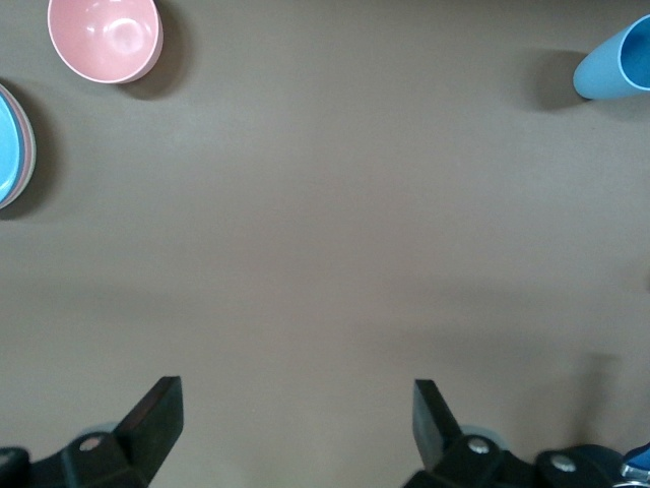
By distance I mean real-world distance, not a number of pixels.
distance between the point at (488, 329) and the point at (424, 364) - 4 in
3D dist the point at (578, 110) to the point at (167, 369) - 27 in
Euclidean the point at (304, 472)–the table at (297, 397) - 5 in
